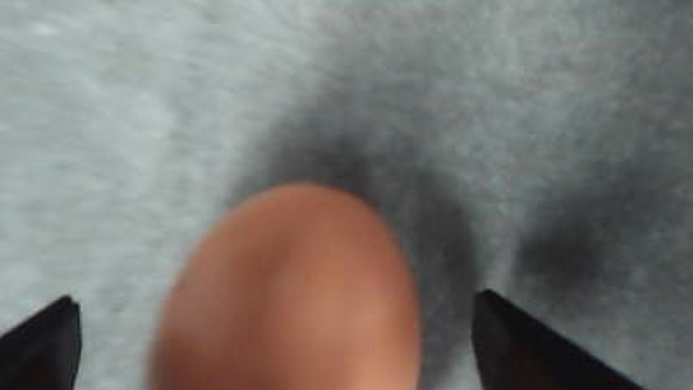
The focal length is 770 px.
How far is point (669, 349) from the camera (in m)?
0.130
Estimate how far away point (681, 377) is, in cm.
12.9
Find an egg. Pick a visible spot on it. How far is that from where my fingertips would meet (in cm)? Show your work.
Where the fingertips would meet: pixel (281, 318), depth ≈ 12.3 cm
Egg: pixel (283, 368), depth ≈ 11.0 cm
Ahead = object depth - fingertip depth = 11.0 - 12.3 = -1.3 cm
Right of the fingertips ≈ 0.0 cm
Down from the fingertips ≈ 0.4 cm
Straight-line distance = √(ahead² + right² + down²) = √((-1.3)² + 0.0² + 0.4²) = 1.4 cm
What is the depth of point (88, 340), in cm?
16.1
